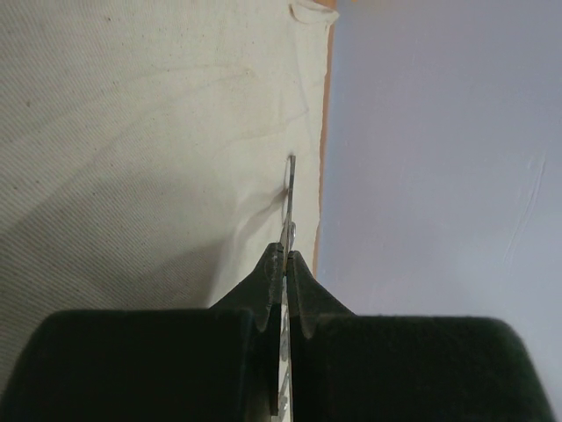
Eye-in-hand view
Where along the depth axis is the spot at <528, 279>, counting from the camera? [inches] 17.0
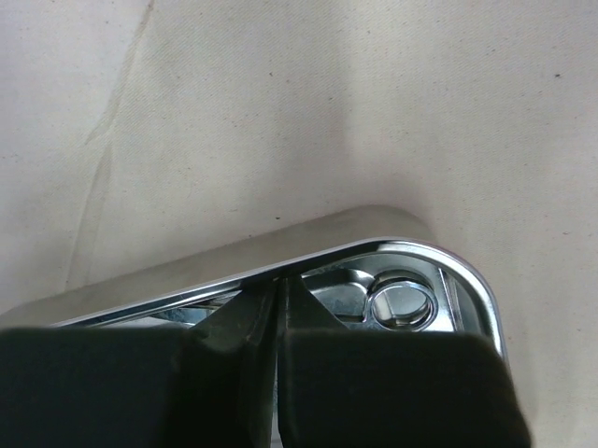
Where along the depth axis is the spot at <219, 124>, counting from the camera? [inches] 5.1
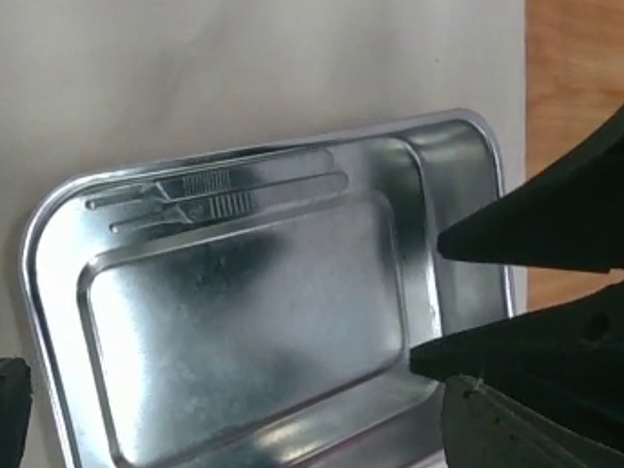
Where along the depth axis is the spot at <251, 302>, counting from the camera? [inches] 12.4
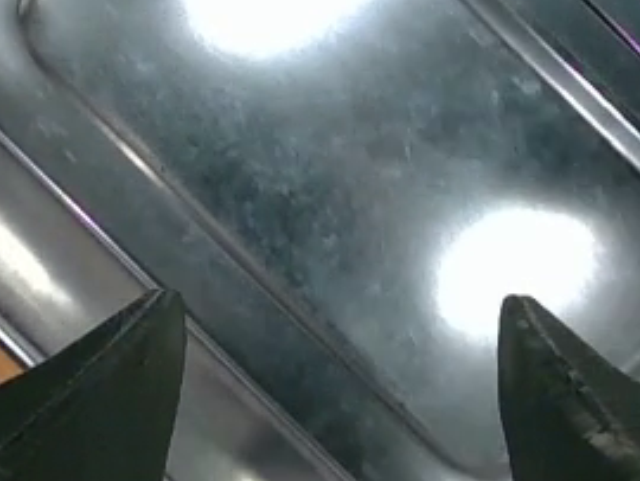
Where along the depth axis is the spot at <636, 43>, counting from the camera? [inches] 7.2
